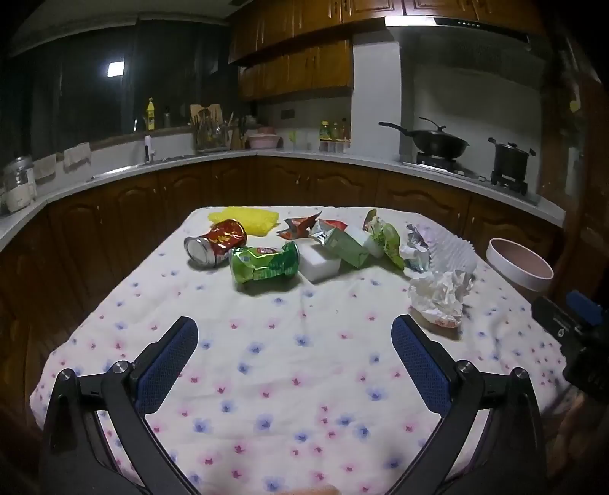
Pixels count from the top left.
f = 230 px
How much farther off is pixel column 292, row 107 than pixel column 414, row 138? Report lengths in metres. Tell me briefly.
About 0.833 metres.
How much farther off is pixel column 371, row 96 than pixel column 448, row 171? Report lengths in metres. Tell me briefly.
About 0.211 metres.
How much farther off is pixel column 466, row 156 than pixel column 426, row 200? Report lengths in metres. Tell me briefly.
About 0.179 metres.
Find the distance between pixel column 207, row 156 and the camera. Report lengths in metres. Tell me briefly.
Approximately 1.306 metres.
